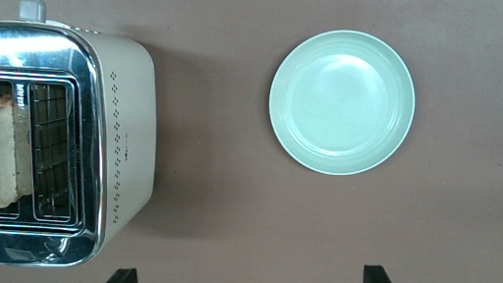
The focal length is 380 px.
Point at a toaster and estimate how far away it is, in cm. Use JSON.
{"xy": [81, 84], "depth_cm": 36.0}
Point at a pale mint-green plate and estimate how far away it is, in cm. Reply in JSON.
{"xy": [343, 88], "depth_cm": 53.3}
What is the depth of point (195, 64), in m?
0.54
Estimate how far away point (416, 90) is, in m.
0.54
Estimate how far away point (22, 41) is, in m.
0.35
